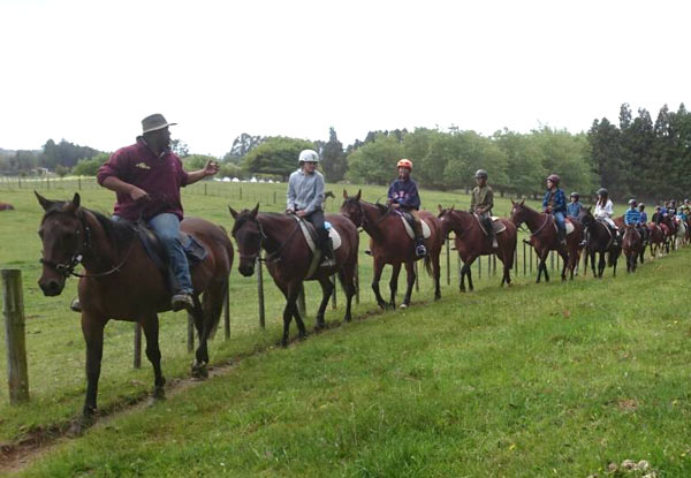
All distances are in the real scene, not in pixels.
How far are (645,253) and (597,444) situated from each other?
1388 inches

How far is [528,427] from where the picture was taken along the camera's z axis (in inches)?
206

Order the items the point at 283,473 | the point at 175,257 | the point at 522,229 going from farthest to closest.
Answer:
1. the point at 522,229
2. the point at 175,257
3. the point at 283,473

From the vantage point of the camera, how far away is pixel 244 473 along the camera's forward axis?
16.4 feet

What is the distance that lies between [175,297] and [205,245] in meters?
1.82

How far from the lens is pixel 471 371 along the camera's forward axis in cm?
710

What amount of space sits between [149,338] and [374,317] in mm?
6334

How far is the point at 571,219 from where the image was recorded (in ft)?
63.7

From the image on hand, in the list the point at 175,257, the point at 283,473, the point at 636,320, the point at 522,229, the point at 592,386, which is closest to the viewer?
the point at 283,473

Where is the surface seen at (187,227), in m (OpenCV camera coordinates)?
(-2.41, -0.18, 9.24)

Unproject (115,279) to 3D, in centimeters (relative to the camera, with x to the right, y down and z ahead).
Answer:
(-265, 46, 698)

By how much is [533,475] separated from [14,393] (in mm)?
6586

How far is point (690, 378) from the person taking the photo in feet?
19.5

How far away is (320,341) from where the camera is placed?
10.1 meters

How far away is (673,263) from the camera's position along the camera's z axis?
22625 mm

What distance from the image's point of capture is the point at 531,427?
205 inches

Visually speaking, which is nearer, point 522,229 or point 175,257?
point 175,257

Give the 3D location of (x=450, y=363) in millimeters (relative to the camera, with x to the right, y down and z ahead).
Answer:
(1300, 1535, 7480)

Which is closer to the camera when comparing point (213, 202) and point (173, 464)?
point (173, 464)

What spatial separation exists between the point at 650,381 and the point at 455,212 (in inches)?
413

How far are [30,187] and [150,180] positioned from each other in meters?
63.8

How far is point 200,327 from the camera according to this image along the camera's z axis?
30.2ft

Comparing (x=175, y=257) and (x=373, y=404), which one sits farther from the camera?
(x=175, y=257)
